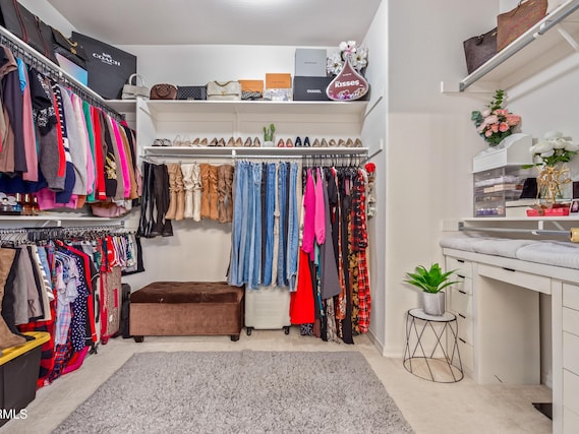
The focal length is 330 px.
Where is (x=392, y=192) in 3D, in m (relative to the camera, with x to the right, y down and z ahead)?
(0.73, -0.17, 2.38)

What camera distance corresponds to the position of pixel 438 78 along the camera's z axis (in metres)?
2.39

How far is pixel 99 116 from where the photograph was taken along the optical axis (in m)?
2.29

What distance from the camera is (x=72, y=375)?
203 cm

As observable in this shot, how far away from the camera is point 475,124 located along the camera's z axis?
237 cm

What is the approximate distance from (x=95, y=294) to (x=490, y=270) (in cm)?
257

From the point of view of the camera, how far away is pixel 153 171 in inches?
112

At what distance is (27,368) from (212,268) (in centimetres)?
167

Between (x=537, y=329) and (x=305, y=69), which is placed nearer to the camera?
(x=537, y=329)

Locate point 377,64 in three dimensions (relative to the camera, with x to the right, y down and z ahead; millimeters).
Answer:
(679, -1189, 2611)

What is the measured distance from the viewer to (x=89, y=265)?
218cm

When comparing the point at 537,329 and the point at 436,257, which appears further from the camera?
the point at 436,257

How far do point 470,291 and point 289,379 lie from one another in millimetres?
1231

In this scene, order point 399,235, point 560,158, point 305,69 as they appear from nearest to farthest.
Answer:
point 560,158
point 399,235
point 305,69

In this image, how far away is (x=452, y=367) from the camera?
7.27ft

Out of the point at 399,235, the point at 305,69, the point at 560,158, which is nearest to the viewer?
the point at 560,158

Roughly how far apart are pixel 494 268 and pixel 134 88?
9.80ft

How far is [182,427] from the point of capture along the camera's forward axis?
1.54m

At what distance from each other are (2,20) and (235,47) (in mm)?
1879

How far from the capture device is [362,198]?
8.51ft

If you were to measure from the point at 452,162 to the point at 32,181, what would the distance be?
2.58m

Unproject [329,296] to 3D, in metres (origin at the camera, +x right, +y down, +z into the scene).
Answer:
(0.30, 0.61, 2.57)

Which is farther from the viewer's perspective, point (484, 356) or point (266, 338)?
point (266, 338)
